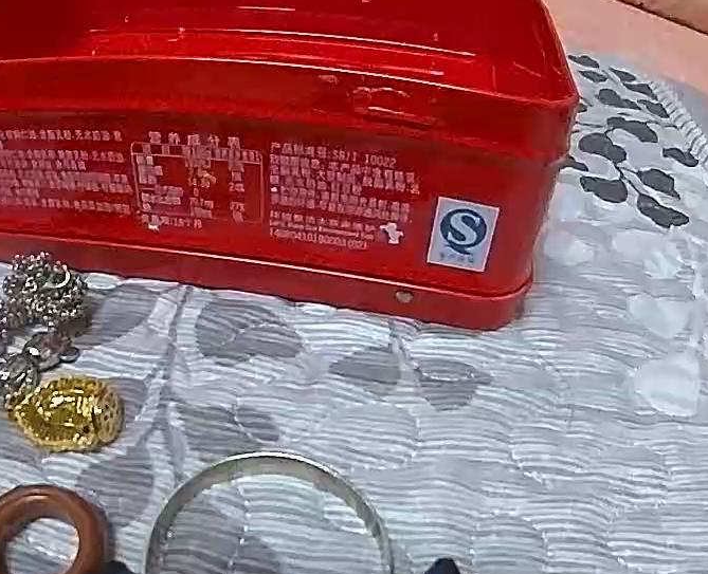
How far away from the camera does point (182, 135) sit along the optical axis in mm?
150

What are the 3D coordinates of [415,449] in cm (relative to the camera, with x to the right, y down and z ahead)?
(1.4, 3.6, 14.2)

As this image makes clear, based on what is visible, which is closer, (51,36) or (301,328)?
(301,328)

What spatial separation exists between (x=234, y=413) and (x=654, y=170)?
219 mm

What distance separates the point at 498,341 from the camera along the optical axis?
172 millimetres

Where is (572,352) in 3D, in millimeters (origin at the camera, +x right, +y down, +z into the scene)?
(60, 16, 172)

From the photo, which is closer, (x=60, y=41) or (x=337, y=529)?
(x=337, y=529)

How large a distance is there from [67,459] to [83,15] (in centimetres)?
31.2

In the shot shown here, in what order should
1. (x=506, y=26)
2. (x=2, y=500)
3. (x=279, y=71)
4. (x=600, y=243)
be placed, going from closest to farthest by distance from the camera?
1. (x=2, y=500)
2. (x=279, y=71)
3. (x=600, y=243)
4. (x=506, y=26)

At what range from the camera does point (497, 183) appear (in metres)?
0.15

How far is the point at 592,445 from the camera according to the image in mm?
147

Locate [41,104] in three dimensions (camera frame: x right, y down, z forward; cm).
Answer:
(-7.6, -4.9, 14.6)

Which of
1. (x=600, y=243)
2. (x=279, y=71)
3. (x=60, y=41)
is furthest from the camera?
(x=60, y=41)

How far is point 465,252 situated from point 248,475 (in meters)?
0.07

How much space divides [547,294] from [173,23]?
10.88 inches

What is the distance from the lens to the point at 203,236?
168 millimetres

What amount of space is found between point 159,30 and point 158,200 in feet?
0.79

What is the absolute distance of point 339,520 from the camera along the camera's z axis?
12.6cm

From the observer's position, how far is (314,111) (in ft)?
0.47

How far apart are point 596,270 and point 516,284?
5.0 centimetres

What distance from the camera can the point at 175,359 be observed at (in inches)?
6.16

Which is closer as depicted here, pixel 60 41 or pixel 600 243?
pixel 600 243

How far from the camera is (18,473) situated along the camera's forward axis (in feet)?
0.41
